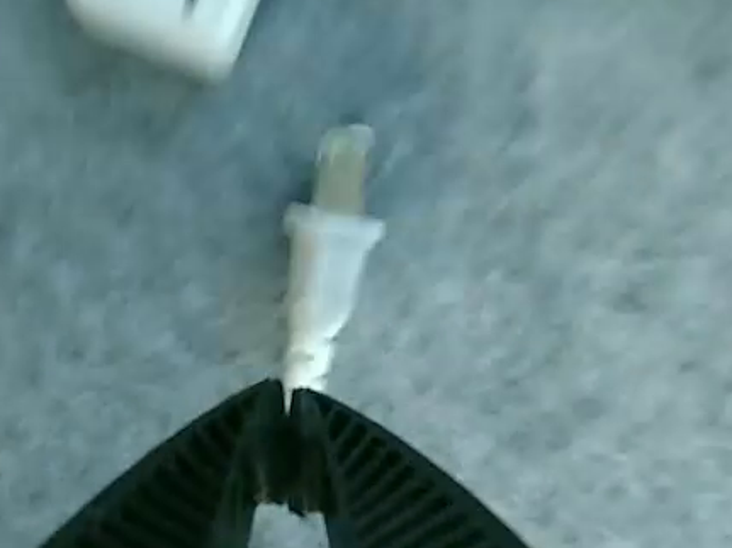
What depth would a depth sensor at the camera report for the white two-prong plug at (328, 251)?
About 14.3 cm from the camera.
Camera distance of point (542, 226)?
The depth is 16.8 cm.
does point (719, 72) sit closer to the lens than point (231, 443) does
True or false?
False.
